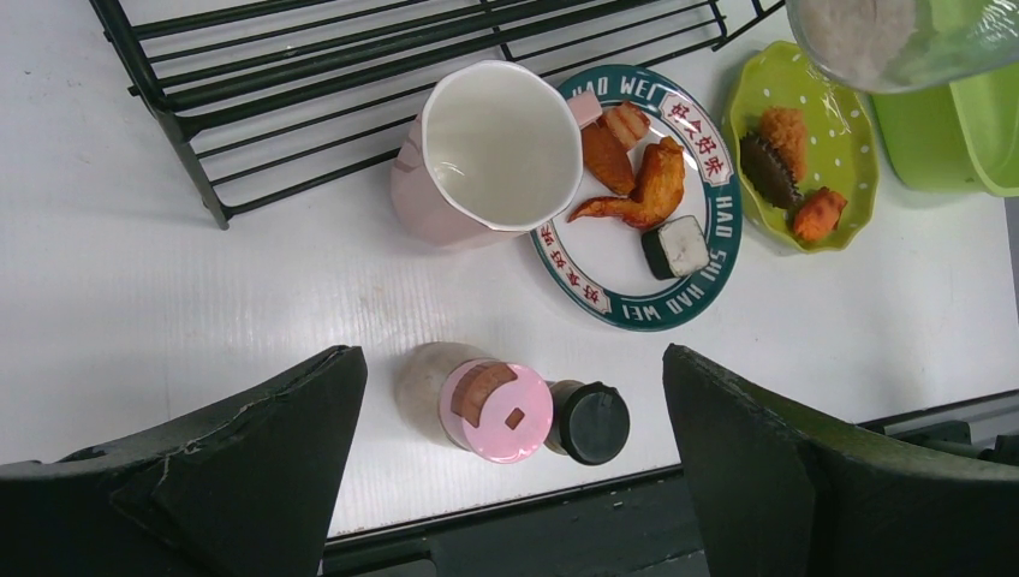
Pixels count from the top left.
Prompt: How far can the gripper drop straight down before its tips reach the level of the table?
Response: 193 mm

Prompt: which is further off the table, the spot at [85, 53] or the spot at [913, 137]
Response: the spot at [913, 137]

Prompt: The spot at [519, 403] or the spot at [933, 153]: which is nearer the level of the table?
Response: the spot at [933, 153]

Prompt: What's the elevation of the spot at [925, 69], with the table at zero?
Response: 221 mm

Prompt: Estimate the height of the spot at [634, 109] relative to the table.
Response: 16 mm

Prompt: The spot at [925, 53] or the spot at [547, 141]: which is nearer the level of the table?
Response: the spot at [547, 141]

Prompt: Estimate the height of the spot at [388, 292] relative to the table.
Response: 0 mm

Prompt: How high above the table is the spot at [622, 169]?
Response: 17 mm

